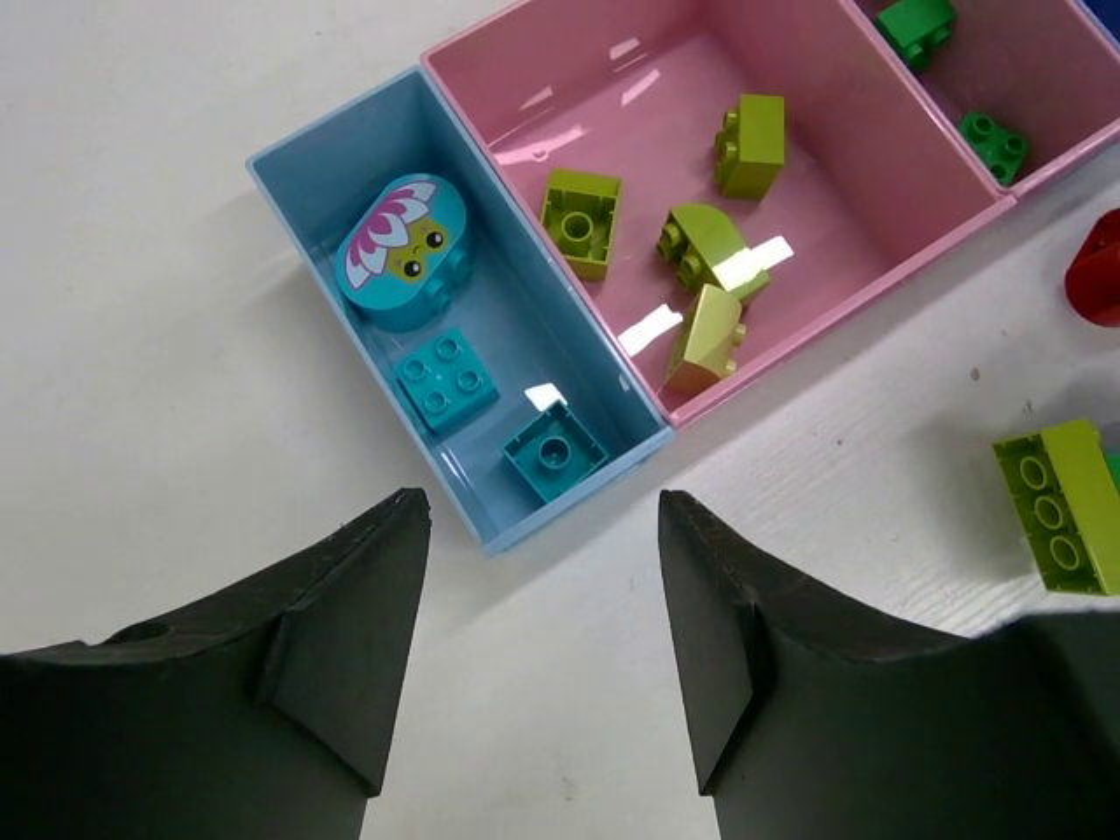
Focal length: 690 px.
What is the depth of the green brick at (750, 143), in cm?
28.8
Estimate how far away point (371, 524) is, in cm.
12.0
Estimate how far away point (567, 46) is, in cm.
28.9
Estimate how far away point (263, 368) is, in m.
0.303
